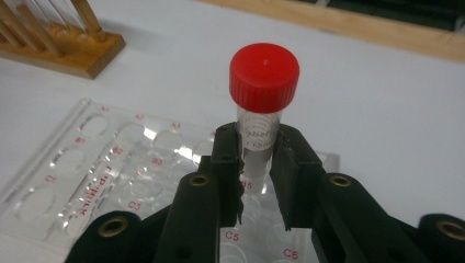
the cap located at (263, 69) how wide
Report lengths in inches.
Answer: 0.7 inches
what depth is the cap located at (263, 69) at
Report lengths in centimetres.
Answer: 6.0 centimetres
